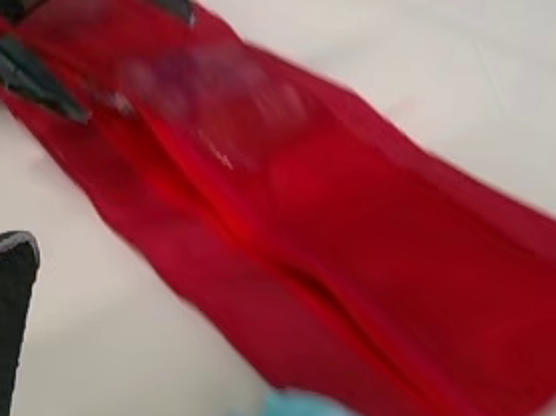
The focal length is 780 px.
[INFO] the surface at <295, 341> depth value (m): 0.30
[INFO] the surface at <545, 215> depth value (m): 0.38
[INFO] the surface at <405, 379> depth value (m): 0.29
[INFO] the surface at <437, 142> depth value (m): 0.43
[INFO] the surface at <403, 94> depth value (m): 0.47
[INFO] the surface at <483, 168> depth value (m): 0.42
